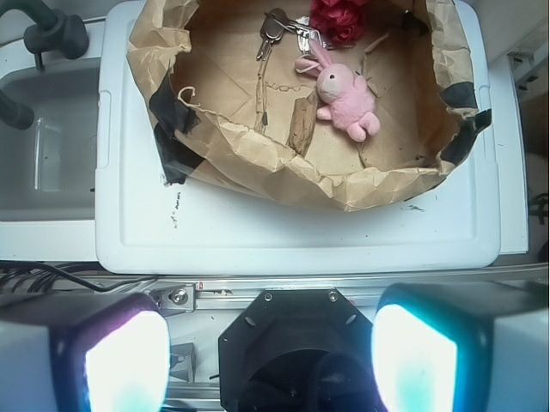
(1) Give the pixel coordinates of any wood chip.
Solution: (301, 125)
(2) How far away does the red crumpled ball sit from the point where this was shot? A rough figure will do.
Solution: 0.25 m
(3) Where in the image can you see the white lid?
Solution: (292, 232)
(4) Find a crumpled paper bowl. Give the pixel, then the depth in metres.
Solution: (361, 188), 0.18 m
